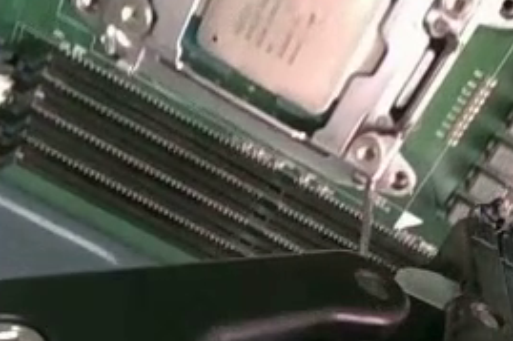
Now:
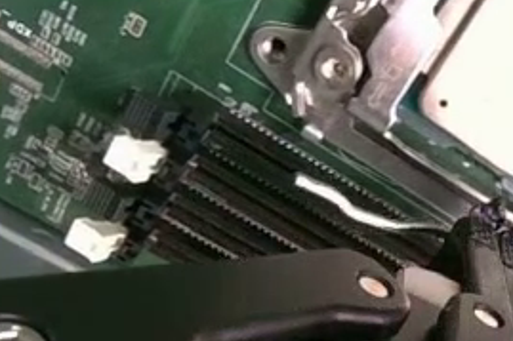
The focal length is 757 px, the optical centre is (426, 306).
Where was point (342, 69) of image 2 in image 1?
[137, 15]
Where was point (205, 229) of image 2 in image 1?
[59, 146]
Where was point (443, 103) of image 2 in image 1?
[214, 39]
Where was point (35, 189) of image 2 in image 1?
out of view
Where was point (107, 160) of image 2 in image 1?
out of view
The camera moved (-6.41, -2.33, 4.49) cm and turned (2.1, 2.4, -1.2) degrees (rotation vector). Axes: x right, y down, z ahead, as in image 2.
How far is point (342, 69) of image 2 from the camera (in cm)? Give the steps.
In image 1: (137, 15)
Lens distortion: small
Corrected for the turn = (137, 15) rotated by (-2.1, -2.4, 1.2) degrees = (110, 36)
Disparity in x = 110 - 342 = -232 px
Pixels from centre = 110 - 426 = -316 px
Depth = (focal length * move right - pixels from centre * move ahead) / disparity = (757 * (-6.41) - (-316) * 4.49) / (-232) = (-4852.37 - (-1418.84)) / (-232) = -3433.53 / (-232) = 14.8 cm
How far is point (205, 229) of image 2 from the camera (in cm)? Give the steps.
In image 1: (59, 146)
Lens distortion: small
Corrected for the turn = (59, 146) rotated by (-2.1, -2.4, 1.2) degrees = (25, 164)
Disparity in x = 25 - 205 = -180 px
Pixels from centre = 25 - 426 = -401 px
Depth = (focal length * move right - pixels from centre * move ahead) / disparity = (757 * (-6.41) - (-401) * 4.49) / (-180) = (-4852.37 - (-1800.49)) / (-180) = -3051.88 / (-180) = 17.0 cm
